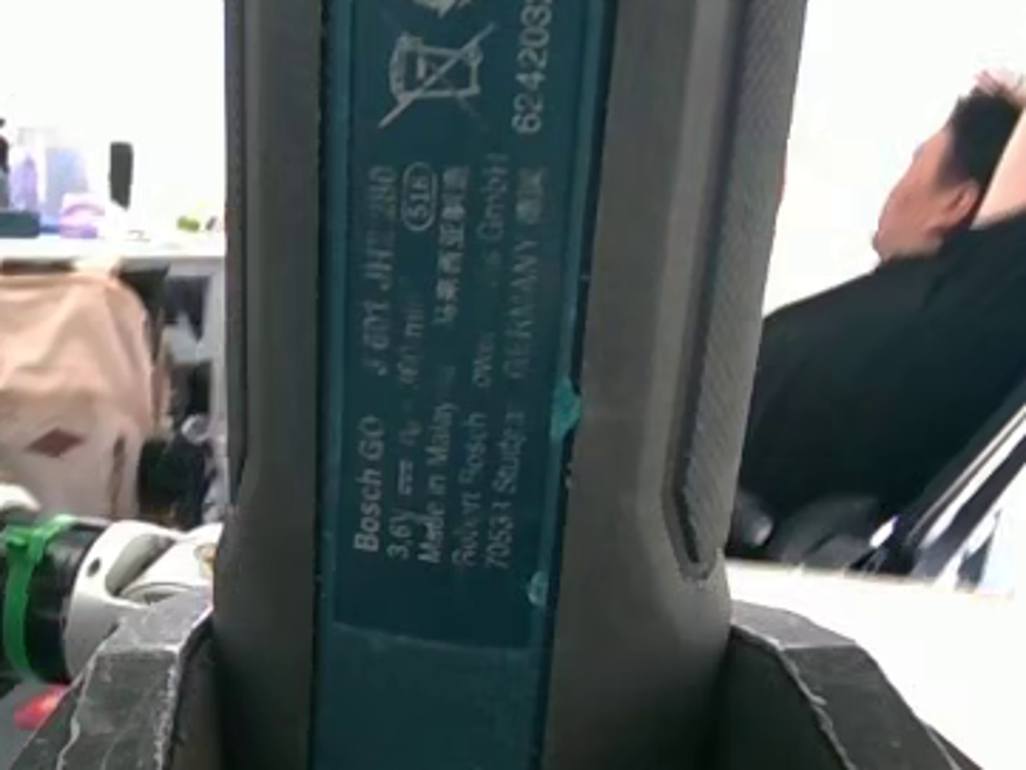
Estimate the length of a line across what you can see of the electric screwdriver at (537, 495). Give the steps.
Physical span ~ 3.2 cm
Edge pixels: (233, 491), (730, 498)
Span in the image = sqrt((730 - 233)**2 + (498 - 491)**2) = 497 px
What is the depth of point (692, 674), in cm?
7.6
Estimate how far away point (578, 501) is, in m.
0.067
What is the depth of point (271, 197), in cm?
6.5
